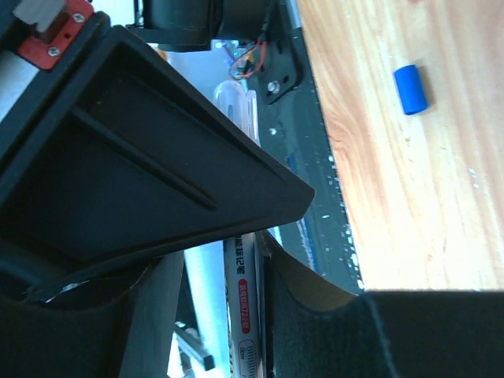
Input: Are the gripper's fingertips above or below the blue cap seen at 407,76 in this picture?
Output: below
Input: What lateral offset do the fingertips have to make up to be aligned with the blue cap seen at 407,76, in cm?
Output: right: 12.5 cm
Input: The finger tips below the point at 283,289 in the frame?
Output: no
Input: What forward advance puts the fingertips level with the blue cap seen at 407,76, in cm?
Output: 12.3 cm
